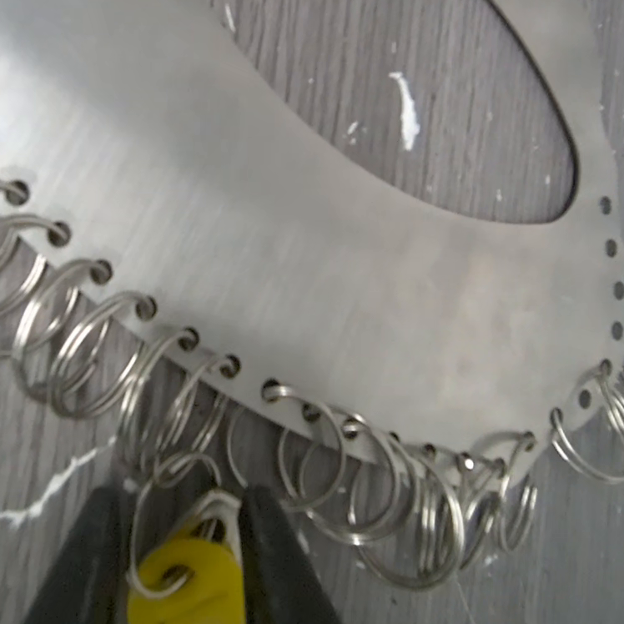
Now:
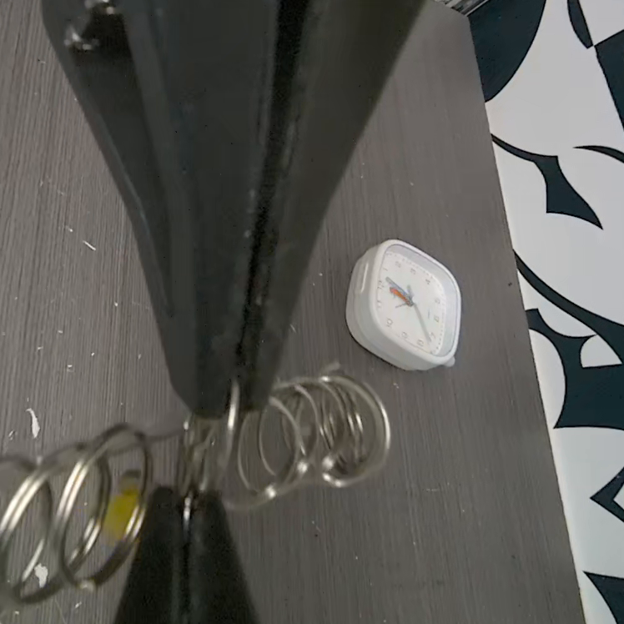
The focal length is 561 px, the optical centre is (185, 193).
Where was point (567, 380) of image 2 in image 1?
out of view
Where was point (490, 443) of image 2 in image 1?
out of view
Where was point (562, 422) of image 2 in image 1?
out of view
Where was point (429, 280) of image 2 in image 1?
out of view
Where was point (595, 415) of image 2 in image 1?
out of view
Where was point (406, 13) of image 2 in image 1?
moved
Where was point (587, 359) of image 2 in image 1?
out of view
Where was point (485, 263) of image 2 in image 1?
out of view
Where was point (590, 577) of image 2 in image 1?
out of view
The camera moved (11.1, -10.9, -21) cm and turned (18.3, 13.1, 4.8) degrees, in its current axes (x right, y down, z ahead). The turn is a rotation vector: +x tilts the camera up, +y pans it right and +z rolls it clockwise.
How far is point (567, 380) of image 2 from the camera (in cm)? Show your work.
Same point in image 1: out of view, so can't triangulate
Depth by eye ~ 60.3 cm
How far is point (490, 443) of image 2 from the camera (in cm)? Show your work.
Same point in image 1: out of view, so can't triangulate
Depth by eye ~ 52.8 cm
